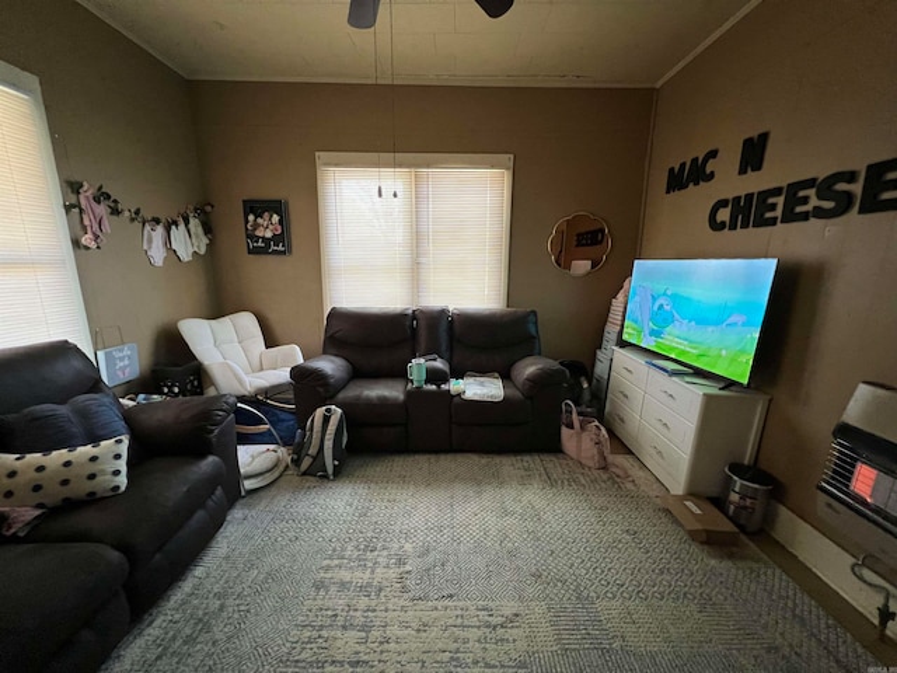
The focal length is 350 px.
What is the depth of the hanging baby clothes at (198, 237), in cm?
308.2
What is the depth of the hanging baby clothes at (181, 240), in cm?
290.8
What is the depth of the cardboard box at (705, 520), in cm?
180.5
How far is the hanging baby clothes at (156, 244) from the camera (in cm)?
266.2
